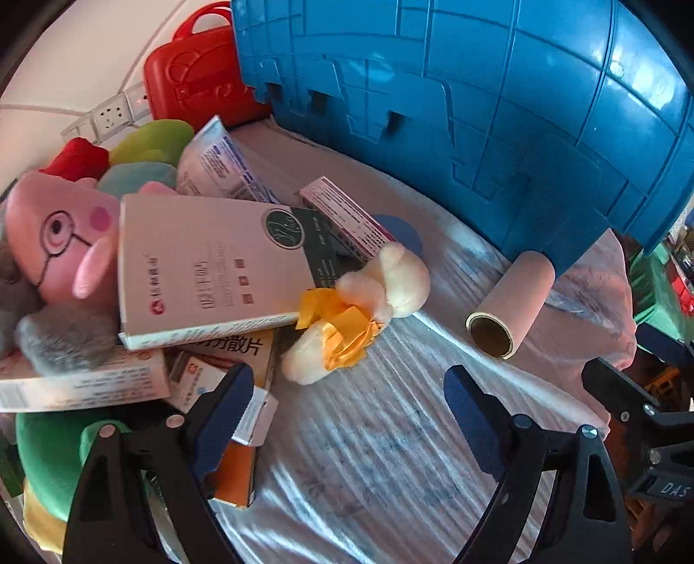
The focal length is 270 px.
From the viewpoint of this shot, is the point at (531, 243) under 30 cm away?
yes
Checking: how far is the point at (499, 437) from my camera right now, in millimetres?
61 mm
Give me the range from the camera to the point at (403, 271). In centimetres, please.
14.8 cm
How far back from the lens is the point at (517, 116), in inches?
4.2 in
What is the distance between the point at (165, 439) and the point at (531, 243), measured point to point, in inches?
9.8 in
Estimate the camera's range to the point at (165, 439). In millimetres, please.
57 mm
